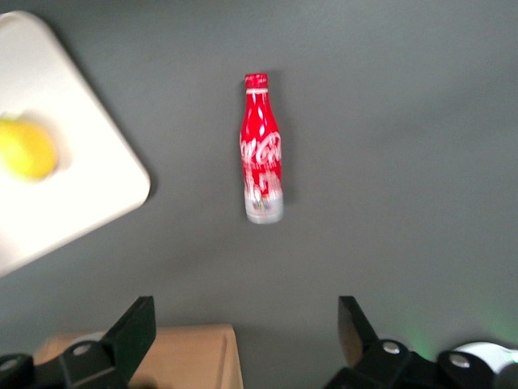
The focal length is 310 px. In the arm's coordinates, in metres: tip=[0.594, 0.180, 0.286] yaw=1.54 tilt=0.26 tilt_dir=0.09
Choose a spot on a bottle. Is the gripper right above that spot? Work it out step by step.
Bottle: pixel (260, 139)
Where the gripper would land: (248, 163)
Error right in the image ≈ 0.015 m
Error up in the image ≈ 0.029 m
Image right, in the arm's axes = (cos(yaw), sin(yaw)) = (cos(1.54), sin(1.54)) = (0.031, 1.000)
Image up, in the arm's axes = (-sin(yaw), cos(yaw)) = (-1.000, 0.031)
Move = error right × image right + error up × image up = 0.015 × (0.031, 1.000) + 0.029 × (-1.000, 0.031) = (-0.029, 0.016) m
Target = tip + move = (0.594, 0.180) + (-0.029, 0.016) = (0.565, 0.196) m
Distance to move = √((-0.029)² + 0.016²) = 0.033 m
Lined up (within 0.02 m)? 0.033 ≥ 0.02, so no
